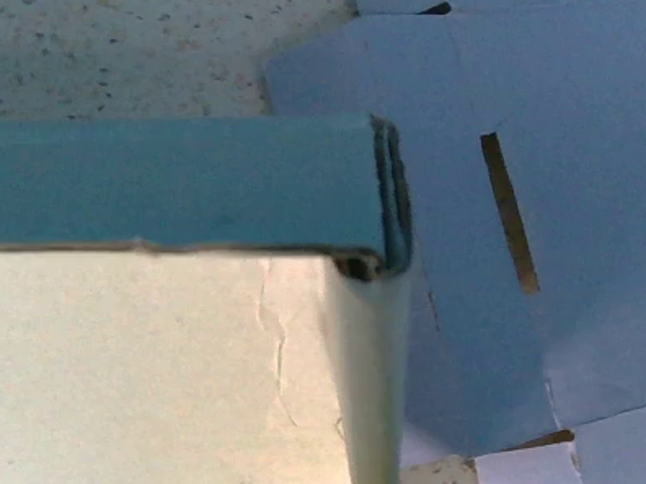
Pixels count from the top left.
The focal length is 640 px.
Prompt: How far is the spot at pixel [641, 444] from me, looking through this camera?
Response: 17.7 cm.

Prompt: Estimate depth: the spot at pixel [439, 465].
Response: 17.8 cm.

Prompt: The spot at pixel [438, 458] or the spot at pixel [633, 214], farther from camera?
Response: The spot at pixel [633, 214].

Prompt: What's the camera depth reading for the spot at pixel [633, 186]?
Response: 19.6 cm.

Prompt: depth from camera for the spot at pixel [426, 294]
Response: 17.3 cm.

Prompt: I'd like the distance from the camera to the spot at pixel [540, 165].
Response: 19.2 cm.

